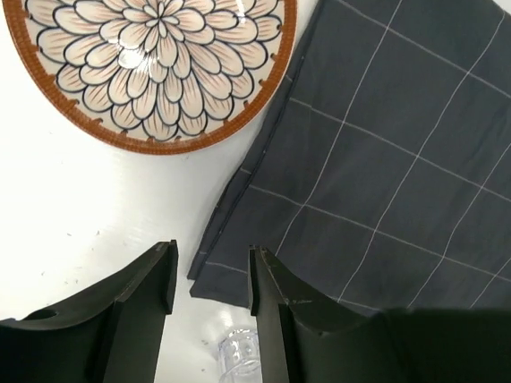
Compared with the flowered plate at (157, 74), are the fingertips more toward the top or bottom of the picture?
bottom

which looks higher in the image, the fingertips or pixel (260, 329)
the fingertips

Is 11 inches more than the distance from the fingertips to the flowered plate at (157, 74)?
yes

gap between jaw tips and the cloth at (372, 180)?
265 millimetres

